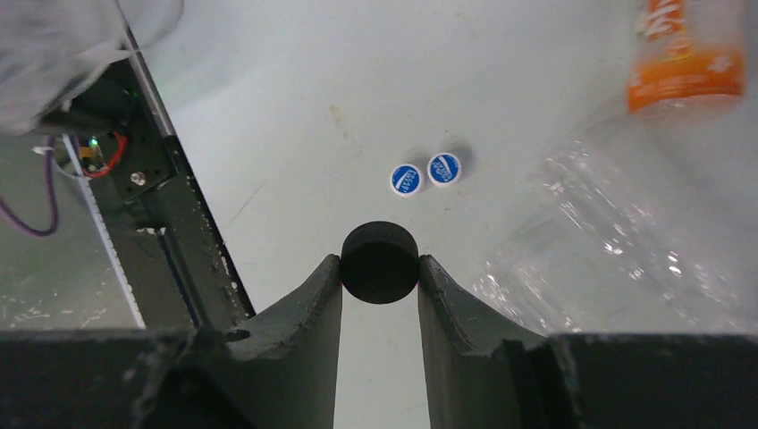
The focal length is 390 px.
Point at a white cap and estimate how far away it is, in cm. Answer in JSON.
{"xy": [443, 169], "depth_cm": 33.4}
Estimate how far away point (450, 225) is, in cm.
34.8
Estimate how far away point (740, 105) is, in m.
0.299
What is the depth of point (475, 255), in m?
0.343
